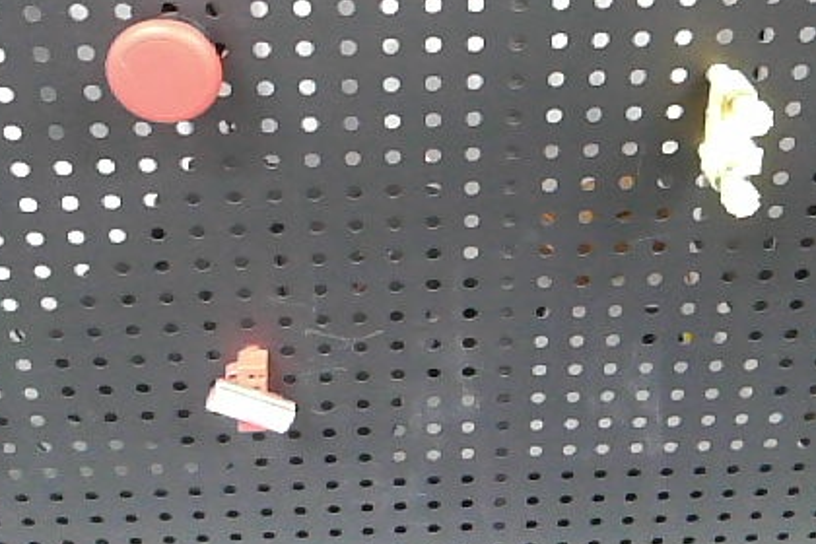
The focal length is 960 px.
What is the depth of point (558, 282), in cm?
40.7
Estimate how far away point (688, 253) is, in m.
0.41
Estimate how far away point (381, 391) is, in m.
0.43
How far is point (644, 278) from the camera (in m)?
0.41
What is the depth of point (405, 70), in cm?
36.1
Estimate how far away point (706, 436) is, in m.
0.45
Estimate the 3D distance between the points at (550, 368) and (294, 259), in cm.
12.6
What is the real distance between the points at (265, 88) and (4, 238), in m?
0.12
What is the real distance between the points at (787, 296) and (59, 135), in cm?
31.0
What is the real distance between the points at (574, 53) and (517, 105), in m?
0.03
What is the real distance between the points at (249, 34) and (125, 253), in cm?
11.0
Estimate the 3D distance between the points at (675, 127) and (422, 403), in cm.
16.9
